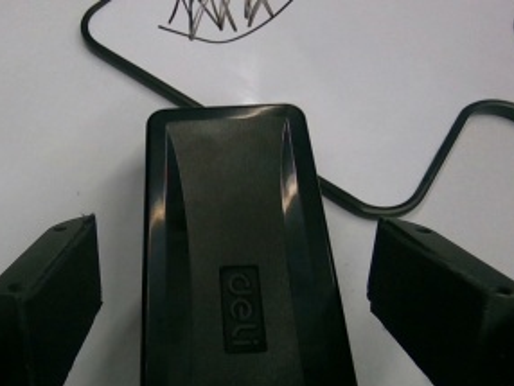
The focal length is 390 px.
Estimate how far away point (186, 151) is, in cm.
11.6
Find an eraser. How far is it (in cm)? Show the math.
Position in the image: (241, 268)
Endpoints: (144, 268), (333, 268)
Apparent size = 333 - 144 = 189 px
Actual size ~ 4.9 cm
Distance from the camera = focal length * actual size / apparent size = 390 * 4.9 / 189 = 10.1 cm
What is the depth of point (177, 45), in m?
0.17
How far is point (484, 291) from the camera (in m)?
0.06
